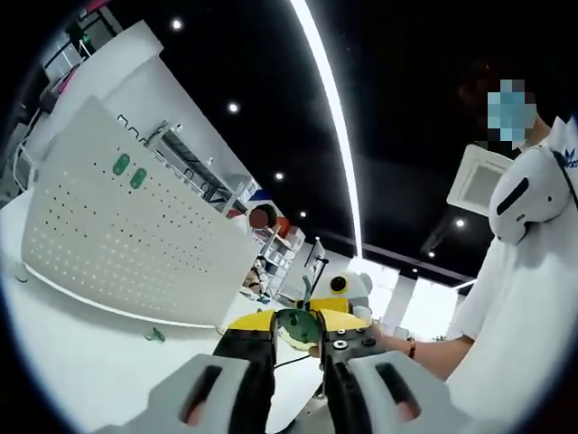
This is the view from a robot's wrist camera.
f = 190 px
Seen from the camera, of point [160, 334] and point [196, 175] the further one is point [196, 175].
In this image, the depth of point [368, 253] is roughly 5.4 metres.
Comparing point [174, 253] and point [379, 295], the smaller distance from the camera belongs to point [174, 253].
The real-world distance between point [184, 134] and point [368, 253] is approximately 5.5 metres.
From the camera's viewpoint, the closer of point [184, 134] and point [247, 344] is point [247, 344].
